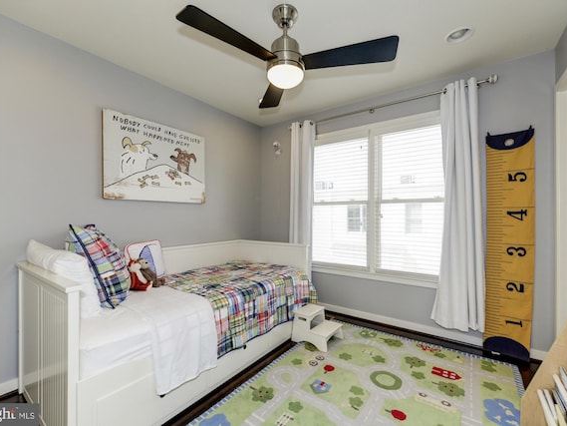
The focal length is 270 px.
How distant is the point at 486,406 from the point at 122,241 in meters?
2.94

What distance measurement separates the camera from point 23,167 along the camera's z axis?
190 centimetres

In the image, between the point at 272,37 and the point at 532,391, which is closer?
the point at 532,391

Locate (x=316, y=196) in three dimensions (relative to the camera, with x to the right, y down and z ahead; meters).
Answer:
(0.42, -0.22, 3.46)

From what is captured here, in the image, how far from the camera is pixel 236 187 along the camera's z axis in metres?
3.59

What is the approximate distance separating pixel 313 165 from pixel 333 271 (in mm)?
1333

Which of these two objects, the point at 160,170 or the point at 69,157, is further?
the point at 160,170

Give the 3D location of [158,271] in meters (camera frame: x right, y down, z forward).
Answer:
(-1.10, 0.52, 2.43)

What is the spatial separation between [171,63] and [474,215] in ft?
9.59

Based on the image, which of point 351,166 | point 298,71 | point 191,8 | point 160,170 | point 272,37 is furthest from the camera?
point 351,166

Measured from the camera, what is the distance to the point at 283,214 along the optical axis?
3.75 metres

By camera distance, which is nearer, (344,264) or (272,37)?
(272,37)

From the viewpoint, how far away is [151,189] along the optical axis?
2.60 meters

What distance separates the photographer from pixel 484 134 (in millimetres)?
2389

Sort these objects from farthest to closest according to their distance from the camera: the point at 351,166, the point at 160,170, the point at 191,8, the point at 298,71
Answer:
the point at 351,166
the point at 160,170
the point at 298,71
the point at 191,8

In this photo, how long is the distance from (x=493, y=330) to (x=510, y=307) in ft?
0.80

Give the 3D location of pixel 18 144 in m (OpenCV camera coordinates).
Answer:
(-1.80, -0.47, 1.88)

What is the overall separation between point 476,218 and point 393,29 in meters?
1.66

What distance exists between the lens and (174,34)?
1.98 meters

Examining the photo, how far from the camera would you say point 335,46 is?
2100mm

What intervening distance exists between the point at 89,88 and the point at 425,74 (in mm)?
2915

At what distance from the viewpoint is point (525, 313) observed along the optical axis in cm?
217

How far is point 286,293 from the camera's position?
100 inches
